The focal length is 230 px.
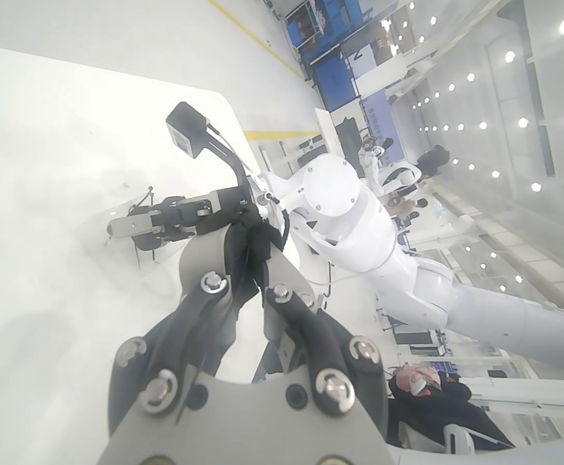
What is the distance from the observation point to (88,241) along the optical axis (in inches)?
9.92

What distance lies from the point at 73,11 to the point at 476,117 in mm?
7047

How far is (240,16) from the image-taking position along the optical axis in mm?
2958

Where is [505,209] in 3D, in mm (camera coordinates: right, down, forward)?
(4817, -492, 5763)

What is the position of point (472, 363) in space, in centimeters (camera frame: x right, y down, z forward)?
(305.6, 214.1, 422.2)

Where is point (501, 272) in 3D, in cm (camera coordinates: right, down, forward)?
(447.2, 83.5, 543.2)

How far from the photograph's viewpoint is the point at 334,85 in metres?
4.985

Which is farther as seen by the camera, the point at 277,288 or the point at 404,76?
the point at 404,76

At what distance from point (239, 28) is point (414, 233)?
18.112ft

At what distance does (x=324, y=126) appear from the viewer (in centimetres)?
209.4

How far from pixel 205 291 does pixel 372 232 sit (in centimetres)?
28.2

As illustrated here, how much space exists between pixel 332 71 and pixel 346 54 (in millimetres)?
397

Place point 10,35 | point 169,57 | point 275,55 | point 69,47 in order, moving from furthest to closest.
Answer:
point 275,55 > point 169,57 > point 69,47 > point 10,35

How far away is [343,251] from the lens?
0.324m

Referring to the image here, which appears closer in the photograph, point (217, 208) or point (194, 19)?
point (217, 208)

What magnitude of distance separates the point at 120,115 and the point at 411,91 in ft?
23.712

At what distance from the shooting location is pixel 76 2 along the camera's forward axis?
1.018m

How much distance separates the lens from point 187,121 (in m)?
0.236

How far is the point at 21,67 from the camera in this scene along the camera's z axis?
9.30 inches

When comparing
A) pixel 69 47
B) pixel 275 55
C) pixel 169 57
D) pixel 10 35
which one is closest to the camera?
pixel 10 35

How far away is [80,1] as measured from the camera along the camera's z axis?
103.7 centimetres

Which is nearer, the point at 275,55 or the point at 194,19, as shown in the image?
the point at 194,19

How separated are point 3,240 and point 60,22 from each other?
4.662 ft
